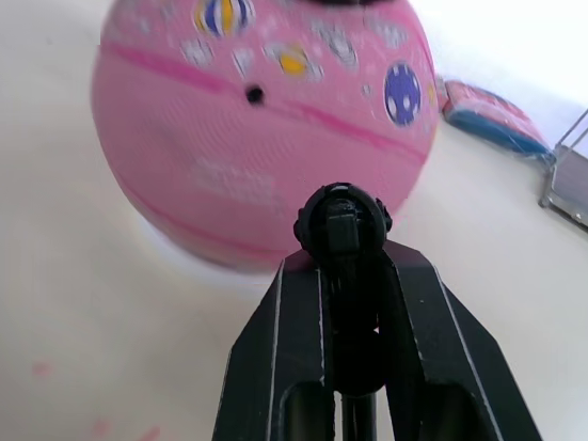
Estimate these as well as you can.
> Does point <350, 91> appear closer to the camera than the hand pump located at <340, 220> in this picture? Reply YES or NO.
NO
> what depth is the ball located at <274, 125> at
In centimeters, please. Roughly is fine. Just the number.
16
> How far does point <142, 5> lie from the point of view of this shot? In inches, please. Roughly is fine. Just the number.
6
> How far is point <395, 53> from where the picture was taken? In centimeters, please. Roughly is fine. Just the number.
18
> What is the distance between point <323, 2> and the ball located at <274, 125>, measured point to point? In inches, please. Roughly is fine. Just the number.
2
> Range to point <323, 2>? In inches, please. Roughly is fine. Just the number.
6
